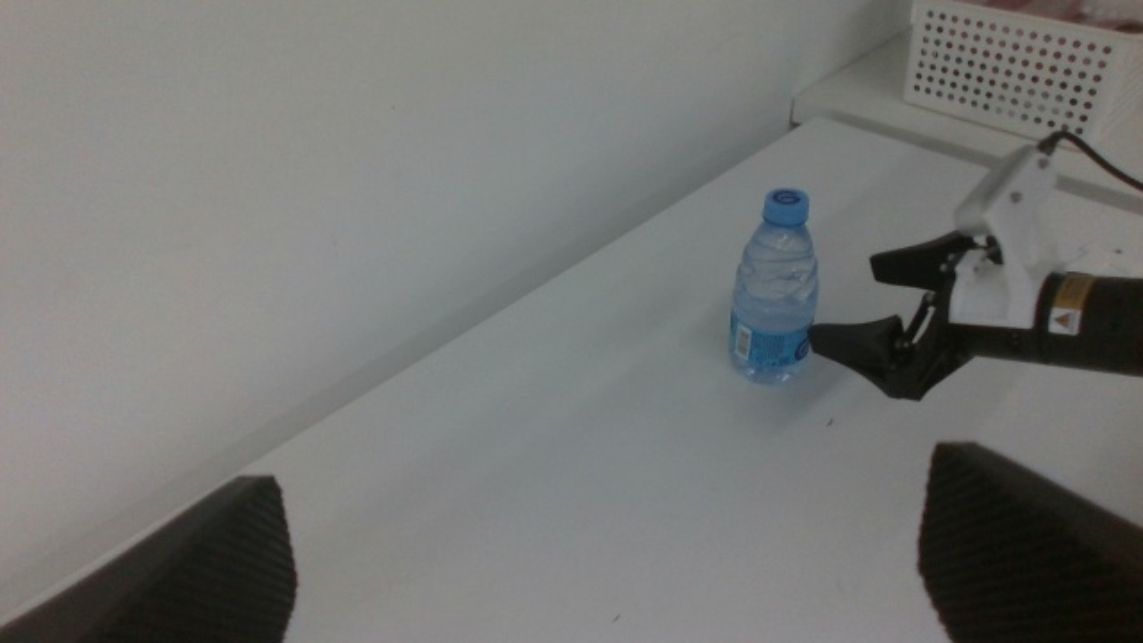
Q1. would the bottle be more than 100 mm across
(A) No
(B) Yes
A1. (A) No

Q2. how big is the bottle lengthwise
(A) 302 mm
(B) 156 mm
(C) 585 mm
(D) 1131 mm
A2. (B) 156 mm

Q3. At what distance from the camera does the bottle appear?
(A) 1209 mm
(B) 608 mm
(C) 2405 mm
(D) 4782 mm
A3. (B) 608 mm

